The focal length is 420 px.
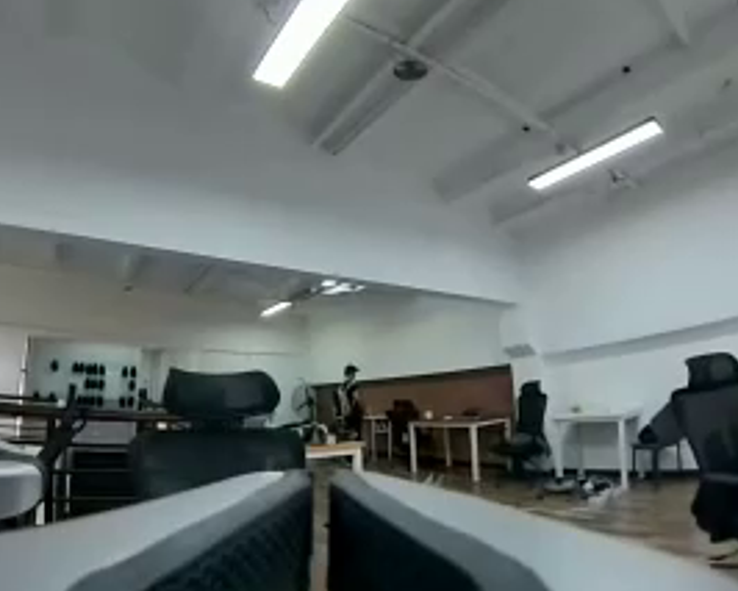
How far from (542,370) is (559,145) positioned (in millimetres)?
2652

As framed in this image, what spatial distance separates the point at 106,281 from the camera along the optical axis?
16.331ft

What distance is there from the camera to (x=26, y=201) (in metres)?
2.27

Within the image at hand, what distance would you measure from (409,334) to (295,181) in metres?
3.28

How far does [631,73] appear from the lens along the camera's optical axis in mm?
2983

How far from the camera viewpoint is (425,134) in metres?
3.90

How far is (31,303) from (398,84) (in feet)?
17.97

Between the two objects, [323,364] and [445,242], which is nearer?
[445,242]

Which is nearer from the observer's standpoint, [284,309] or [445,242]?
[445,242]

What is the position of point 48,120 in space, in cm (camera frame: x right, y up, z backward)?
(-237.5, 129.7, -243.4)

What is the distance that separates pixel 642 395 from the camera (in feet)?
13.19

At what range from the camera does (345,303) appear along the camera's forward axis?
6.23 m

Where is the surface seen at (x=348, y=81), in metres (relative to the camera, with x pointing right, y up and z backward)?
(-0.145, 1.759, -3.194)

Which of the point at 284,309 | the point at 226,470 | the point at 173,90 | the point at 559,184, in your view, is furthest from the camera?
the point at 284,309

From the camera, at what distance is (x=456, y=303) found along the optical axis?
609.4 cm

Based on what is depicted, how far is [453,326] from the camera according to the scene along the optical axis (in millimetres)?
6072

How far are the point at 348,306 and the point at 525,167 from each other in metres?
3.18

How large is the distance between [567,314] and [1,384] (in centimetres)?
754.4

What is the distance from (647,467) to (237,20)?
17.970ft

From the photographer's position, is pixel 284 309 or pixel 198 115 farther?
pixel 284 309

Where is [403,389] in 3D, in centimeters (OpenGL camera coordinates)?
(52.9, -141.6, -626.3)

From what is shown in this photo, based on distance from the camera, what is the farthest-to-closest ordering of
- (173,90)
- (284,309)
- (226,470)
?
(284,309) → (173,90) → (226,470)

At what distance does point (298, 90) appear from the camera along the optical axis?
3.25 m
